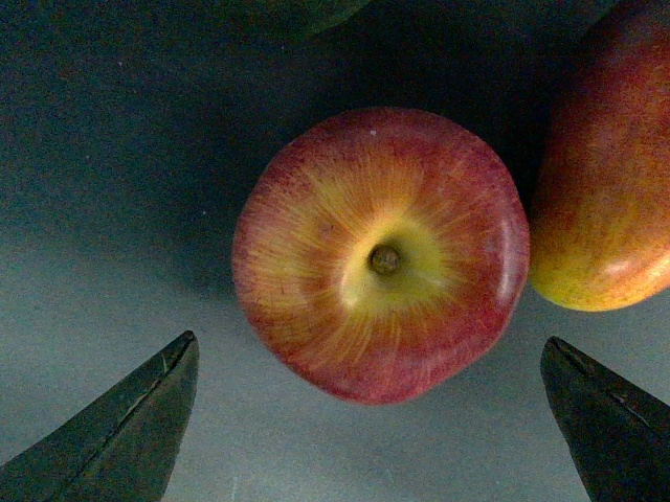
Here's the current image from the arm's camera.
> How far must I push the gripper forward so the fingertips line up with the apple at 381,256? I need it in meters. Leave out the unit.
0.007
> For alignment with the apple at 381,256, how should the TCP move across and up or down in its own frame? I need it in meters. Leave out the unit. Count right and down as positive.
0.003, -0.022
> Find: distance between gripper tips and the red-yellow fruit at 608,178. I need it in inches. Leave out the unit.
3.6
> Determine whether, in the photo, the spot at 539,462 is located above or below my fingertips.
Below
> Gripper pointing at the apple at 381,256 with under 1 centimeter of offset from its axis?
Nope
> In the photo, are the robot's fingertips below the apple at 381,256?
Yep
